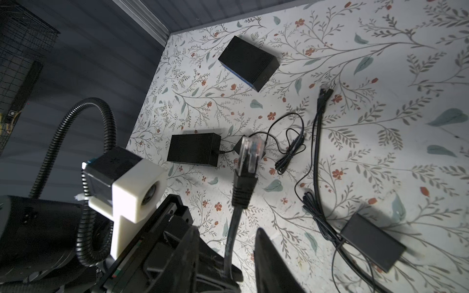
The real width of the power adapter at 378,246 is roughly 3.3 cm.
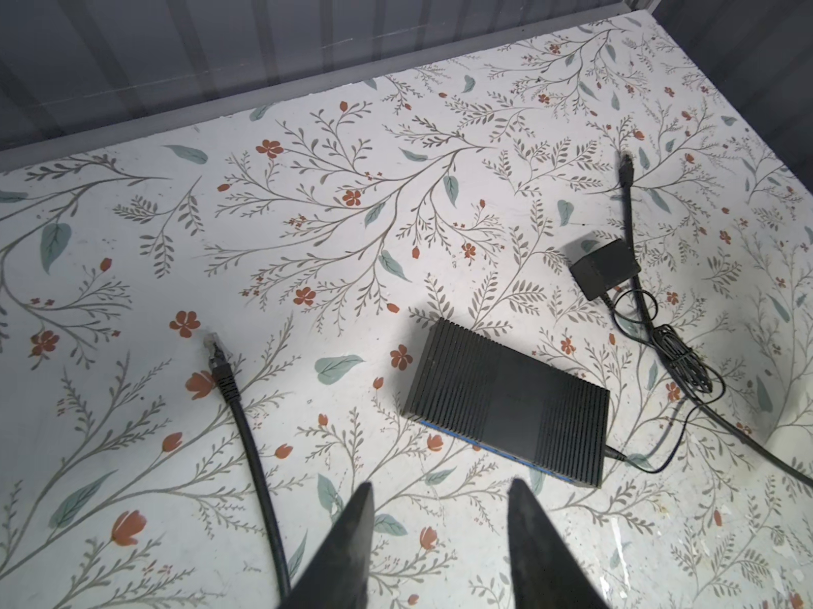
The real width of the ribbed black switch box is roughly 6.6 cm.
